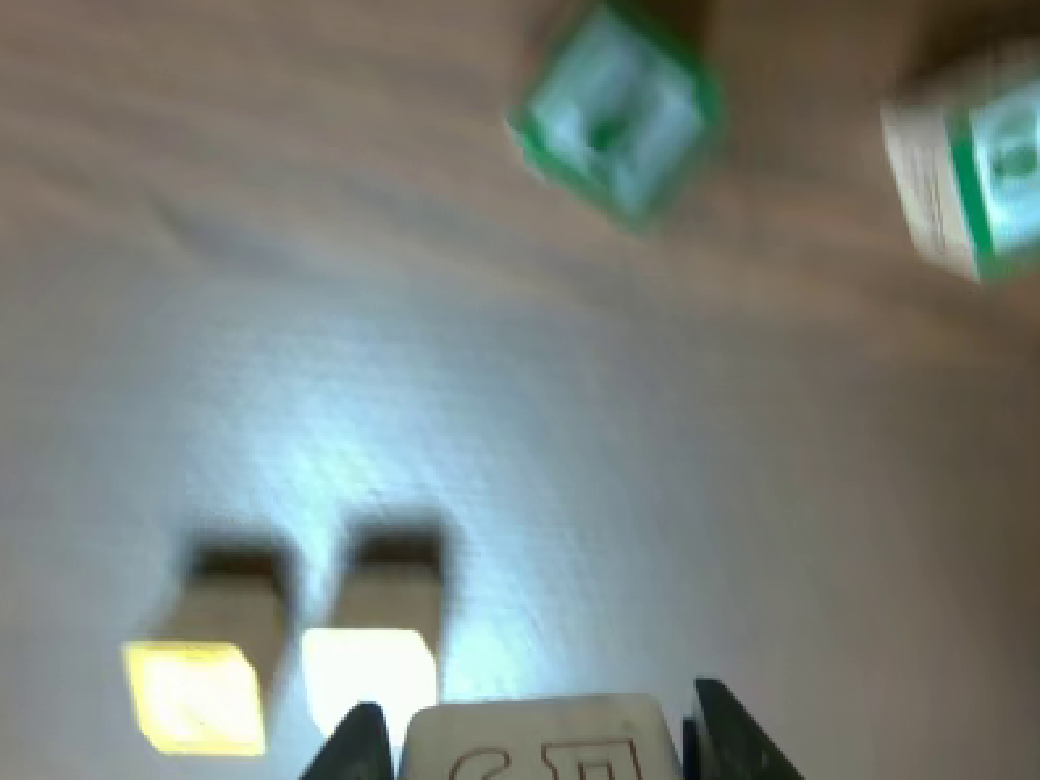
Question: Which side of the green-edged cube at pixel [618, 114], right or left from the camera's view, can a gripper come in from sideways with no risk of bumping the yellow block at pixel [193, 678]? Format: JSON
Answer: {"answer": "right"}

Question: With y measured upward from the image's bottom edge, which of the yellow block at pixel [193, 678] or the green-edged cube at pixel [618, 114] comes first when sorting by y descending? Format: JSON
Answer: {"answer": "the green-edged cube"}

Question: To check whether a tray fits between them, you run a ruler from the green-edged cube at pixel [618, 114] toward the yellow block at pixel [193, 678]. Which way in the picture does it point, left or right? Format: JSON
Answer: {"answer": "left"}

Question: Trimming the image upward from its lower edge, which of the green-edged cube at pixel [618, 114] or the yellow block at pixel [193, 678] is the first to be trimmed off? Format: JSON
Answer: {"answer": "the yellow block"}

